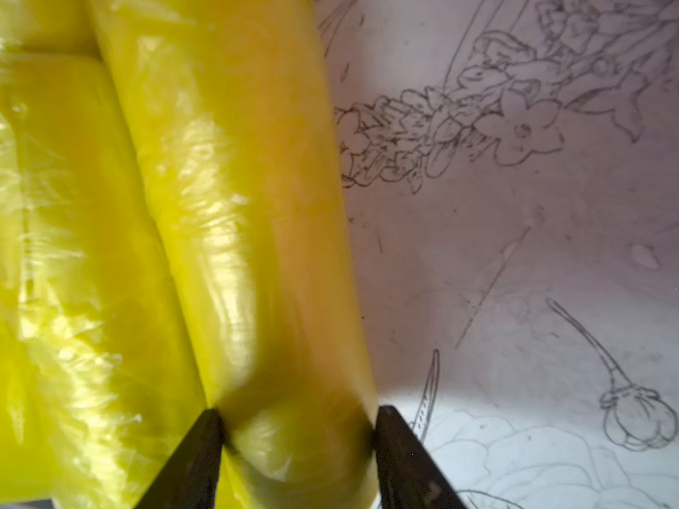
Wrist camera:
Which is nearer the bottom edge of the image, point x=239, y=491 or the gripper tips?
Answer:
Point x=239, y=491 is nearer the bottom of the image than the gripper tips.
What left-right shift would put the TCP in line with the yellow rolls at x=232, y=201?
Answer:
Probably 1.5 cm to the left.
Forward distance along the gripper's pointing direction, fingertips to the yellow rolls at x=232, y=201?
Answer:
Roughly 0.9 cm ahead of the tips.
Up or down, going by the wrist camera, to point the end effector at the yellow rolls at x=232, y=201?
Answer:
Camera frame says up.
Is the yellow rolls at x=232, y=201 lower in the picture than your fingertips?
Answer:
No.
